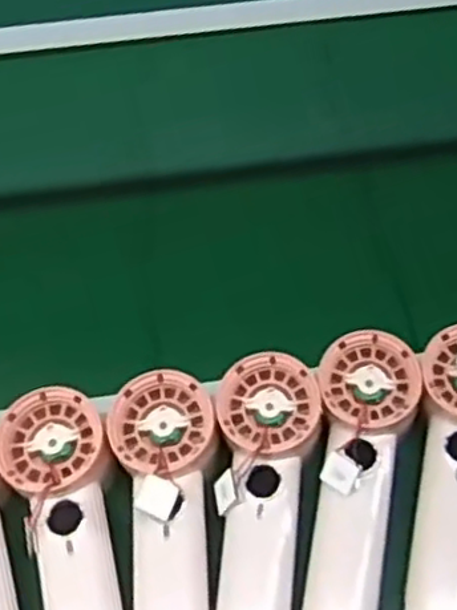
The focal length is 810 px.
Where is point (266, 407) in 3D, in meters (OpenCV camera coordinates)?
(0.024, 0.062, 0.506)

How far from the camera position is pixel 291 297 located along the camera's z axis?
0.77 m

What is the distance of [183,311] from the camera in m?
0.79

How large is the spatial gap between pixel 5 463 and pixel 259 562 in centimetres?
16.1

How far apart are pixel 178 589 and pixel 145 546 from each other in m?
0.03

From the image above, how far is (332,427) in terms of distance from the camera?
1.678ft

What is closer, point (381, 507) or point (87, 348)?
point (381, 507)

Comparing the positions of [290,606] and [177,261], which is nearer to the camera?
[290,606]

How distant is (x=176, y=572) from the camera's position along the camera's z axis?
0.48 m

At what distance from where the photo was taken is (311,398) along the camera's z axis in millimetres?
503

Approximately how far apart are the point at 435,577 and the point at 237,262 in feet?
1.27

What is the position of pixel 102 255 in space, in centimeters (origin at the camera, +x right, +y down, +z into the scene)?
(-11.9, -4.8, 78.9)

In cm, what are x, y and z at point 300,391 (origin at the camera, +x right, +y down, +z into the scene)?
(4.5, 5.3, 50.7)

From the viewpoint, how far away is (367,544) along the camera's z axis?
1.598 ft

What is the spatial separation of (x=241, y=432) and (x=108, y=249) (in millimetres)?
340

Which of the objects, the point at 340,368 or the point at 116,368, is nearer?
the point at 340,368

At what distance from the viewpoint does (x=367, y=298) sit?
28.99 inches

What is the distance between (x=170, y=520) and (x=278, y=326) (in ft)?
1.07

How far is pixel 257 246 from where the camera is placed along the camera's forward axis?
77.5 cm

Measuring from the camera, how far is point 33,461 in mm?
503

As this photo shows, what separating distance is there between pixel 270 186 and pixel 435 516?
1.230 ft
